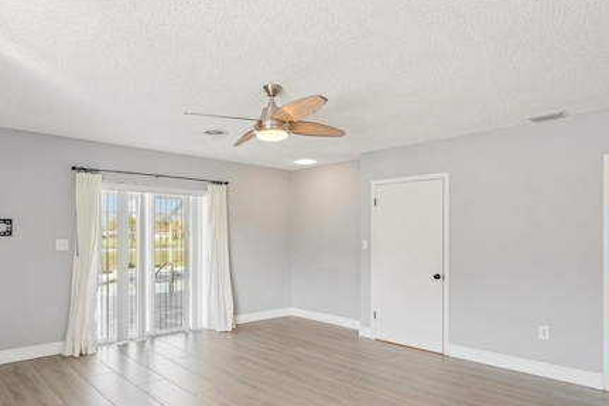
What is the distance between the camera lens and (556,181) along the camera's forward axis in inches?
174

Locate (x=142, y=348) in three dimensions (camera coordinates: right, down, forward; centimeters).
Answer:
(-203, 181, 482)

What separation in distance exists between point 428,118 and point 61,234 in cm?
432

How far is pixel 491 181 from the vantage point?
4863mm

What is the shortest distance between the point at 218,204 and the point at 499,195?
12.0ft

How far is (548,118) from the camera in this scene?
4.41 meters

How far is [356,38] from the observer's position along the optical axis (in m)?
2.63

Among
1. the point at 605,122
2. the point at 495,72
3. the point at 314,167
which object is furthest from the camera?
the point at 314,167

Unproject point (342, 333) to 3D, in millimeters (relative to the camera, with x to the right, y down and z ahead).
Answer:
(535, 1911, 5988)

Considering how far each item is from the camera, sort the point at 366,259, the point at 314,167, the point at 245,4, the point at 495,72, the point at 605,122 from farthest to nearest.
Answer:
1. the point at 314,167
2. the point at 366,259
3. the point at 605,122
4. the point at 495,72
5. the point at 245,4

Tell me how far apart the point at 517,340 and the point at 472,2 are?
359 centimetres

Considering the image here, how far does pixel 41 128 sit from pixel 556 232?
550cm

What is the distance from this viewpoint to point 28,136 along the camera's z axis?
4.47m

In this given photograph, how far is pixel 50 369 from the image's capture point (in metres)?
3.93

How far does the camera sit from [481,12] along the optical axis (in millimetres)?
2421

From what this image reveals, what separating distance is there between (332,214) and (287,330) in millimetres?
1959

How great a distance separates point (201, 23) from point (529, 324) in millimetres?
4238

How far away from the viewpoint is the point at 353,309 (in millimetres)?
6347

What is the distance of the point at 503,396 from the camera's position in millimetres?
3721

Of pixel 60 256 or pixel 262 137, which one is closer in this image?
pixel 262 137

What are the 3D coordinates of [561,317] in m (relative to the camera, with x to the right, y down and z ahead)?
(2.49, 1.14, 4.27)

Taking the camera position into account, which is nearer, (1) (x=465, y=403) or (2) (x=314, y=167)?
(1) (x=465, y=403)

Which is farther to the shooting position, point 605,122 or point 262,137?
point 605,122
